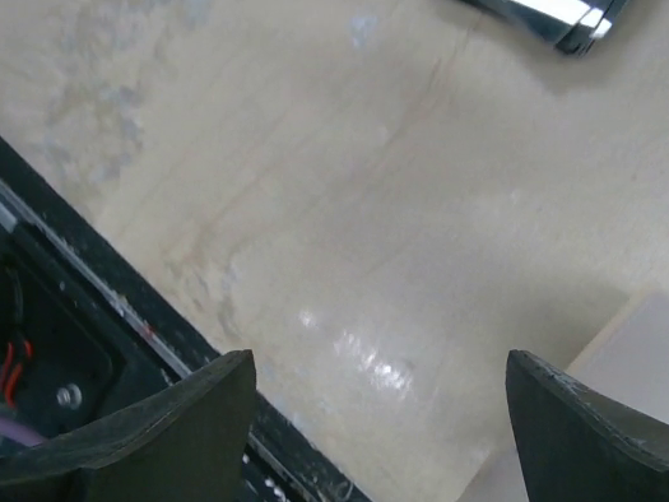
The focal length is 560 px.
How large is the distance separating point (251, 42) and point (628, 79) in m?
0.192

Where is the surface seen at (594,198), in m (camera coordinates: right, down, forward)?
(0.109, -0.022, 0.222)

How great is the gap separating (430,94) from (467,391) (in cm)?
13.8

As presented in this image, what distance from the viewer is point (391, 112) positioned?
26.7 cm

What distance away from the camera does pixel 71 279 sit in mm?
349

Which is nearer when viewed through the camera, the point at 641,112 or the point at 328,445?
the point at 641,112

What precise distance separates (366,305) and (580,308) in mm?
97

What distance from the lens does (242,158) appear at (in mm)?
304

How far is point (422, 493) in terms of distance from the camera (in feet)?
0.802

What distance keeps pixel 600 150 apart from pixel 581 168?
0.41 inches

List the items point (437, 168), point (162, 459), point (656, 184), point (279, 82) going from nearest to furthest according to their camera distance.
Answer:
point (162, 459) → point (656, 184) → point (437, 168) → point (279, 82)

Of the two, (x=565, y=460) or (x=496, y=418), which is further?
(x=496, y=418)

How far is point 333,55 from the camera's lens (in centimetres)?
28.5

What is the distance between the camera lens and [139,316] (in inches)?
12.92

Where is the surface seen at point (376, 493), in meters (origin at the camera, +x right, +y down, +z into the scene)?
(0.020, 0.114, 0.254)

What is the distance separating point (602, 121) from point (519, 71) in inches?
1.69

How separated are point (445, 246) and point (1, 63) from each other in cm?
34.1

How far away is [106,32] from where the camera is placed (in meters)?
0.359

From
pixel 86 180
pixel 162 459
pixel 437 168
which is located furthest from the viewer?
pixel 86 180

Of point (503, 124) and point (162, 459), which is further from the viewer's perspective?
point (503, 124)

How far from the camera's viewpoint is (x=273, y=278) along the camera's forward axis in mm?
290

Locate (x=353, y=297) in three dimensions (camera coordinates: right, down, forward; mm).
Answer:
(10, 23, 268)

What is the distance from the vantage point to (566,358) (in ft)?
0.728
